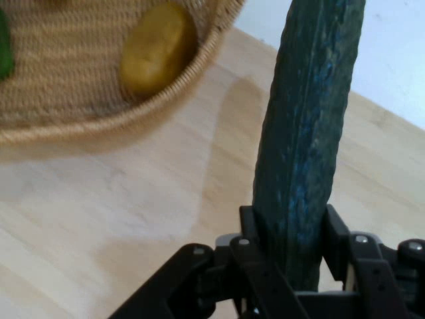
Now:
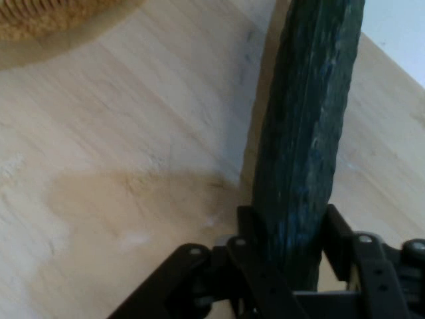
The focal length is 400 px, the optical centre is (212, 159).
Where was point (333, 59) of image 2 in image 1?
moved
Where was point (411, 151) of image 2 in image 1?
[371, 142]
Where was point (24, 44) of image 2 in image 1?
[136, 129]
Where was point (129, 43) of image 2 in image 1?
[192, 115]
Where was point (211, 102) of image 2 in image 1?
[245, 138]
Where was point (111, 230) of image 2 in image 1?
[205, 220]
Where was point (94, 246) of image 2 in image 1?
[198, 230]
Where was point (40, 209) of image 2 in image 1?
[165, 215]
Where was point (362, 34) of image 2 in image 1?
hidden
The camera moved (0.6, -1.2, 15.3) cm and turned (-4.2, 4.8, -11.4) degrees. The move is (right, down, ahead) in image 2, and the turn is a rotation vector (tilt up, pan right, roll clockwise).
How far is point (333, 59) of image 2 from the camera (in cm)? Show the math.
Same point in image 1: it moved, so can't triangulate
Depth by eye ≈ 16.0 cm
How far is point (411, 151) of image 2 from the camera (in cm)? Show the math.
Same point in image 1: (371, 142)
Lens distortion: small
Without the rotation = (371, 142) rotated by (4.2, -4.8, 11.4) degrees = (337, 141)
Disparity in x = 337 - 411 = -74 px
Pixels from centre = 337 - 212 = 125 px
Depth = (focal length · move right - pixels from centre · move ahead) / disparity = (400 · 0.6 - 125 · 15.3) / (-74) = (240 - 1912.5) / (-74) = -1672.5 / (-74) = 22.6 cm
